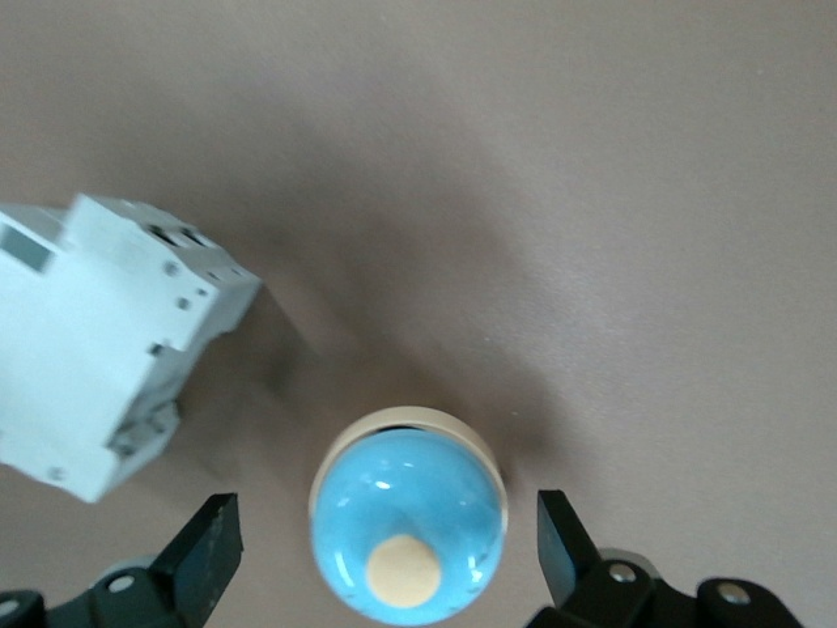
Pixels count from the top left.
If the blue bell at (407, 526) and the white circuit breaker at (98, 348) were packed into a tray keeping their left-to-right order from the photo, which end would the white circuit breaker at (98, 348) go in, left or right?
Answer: Left
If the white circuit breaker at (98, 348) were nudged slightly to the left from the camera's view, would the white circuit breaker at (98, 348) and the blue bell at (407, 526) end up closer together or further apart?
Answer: Further apart
